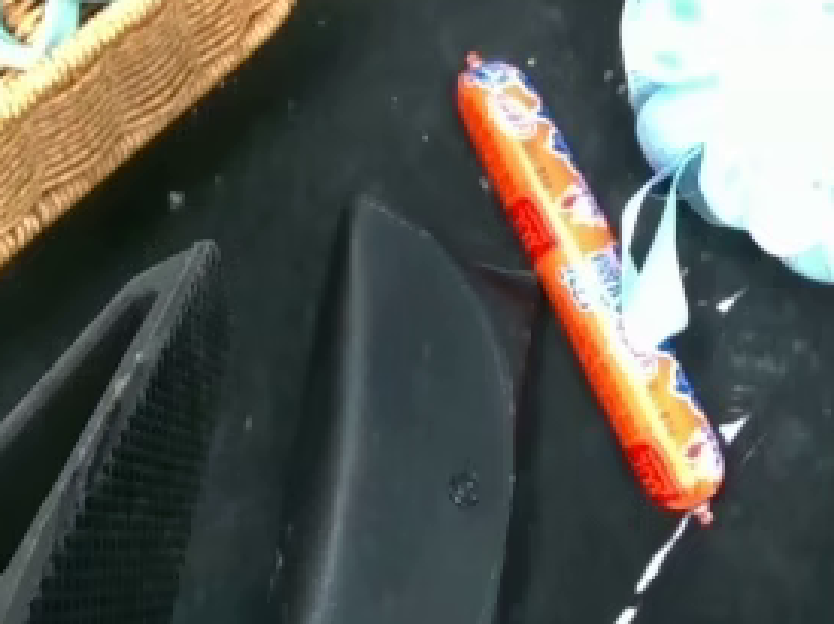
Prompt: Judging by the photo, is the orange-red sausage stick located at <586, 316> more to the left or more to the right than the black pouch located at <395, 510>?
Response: right

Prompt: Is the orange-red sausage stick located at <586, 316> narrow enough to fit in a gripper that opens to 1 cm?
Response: no

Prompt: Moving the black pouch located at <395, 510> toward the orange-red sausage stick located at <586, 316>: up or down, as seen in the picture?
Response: up

